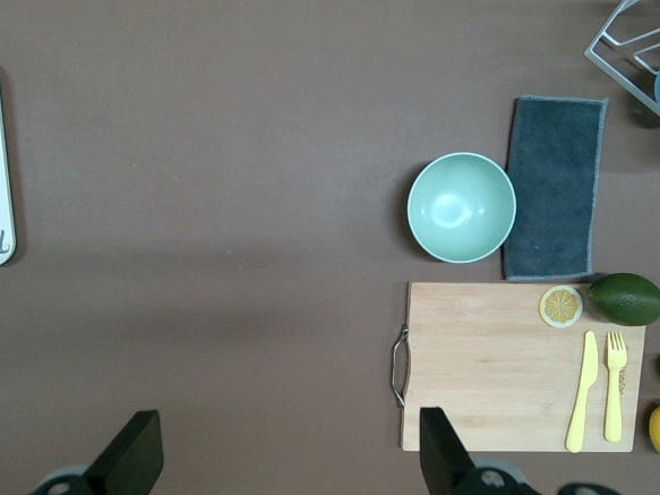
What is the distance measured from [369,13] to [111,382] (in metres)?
0.590

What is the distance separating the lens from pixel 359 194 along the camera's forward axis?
575mm

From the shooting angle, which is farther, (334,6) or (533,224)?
(533,224)

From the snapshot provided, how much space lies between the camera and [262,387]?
59.1 cm

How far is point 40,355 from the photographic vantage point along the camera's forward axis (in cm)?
57.0

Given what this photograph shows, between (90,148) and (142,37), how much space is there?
0.154 m

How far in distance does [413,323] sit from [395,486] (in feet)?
0.789

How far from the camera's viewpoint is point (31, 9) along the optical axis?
0.533m

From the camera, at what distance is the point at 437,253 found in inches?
21.40

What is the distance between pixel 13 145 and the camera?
0.546 meters

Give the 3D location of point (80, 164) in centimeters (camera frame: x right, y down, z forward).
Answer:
(-31.9, -10.6, 55.3)

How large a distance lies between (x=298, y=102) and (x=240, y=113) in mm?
75

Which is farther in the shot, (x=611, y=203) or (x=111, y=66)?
(x=611, y=203)

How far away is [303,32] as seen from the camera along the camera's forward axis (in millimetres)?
553

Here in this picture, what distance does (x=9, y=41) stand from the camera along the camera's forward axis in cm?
53.5

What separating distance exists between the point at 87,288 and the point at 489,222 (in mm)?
528

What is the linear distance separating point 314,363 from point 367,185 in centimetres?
24.9

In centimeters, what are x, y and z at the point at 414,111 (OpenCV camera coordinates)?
(10.9, -17.5, 56.9)

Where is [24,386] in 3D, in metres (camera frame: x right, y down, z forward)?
(-0.412, 0.188, 0.573)

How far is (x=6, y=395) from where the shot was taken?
1.878 ft
